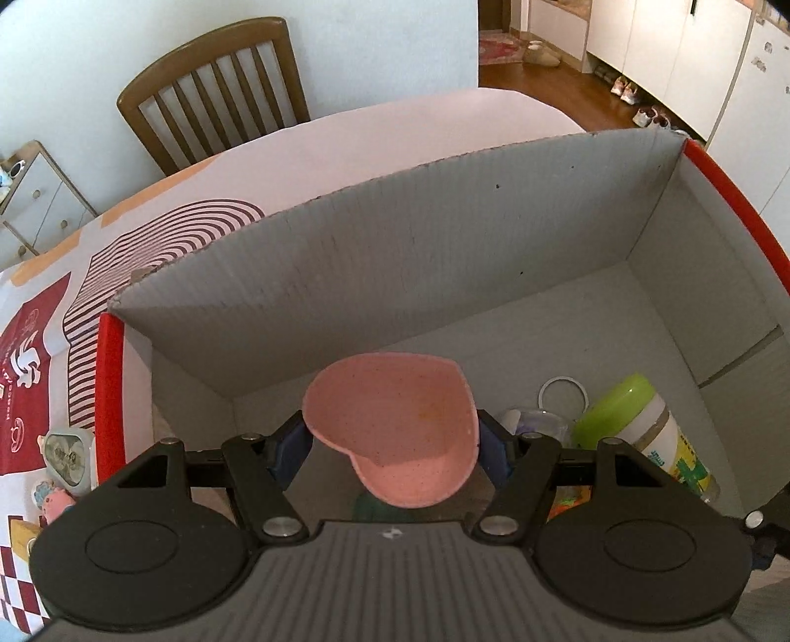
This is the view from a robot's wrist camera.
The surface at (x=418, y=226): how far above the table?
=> about 7.9 cm
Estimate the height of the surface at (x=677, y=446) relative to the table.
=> about 4.3 cm
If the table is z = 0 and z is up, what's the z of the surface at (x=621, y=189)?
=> about 7.2 cm
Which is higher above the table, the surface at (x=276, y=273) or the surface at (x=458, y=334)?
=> the surface at (x=276, y=273)
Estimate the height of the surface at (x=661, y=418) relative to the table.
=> about 4.3 cm
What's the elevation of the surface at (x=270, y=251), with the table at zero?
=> about 9.3 cm
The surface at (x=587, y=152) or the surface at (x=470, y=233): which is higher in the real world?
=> the surface at (x=587, y=152)
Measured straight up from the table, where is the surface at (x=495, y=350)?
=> about 0.0 cm
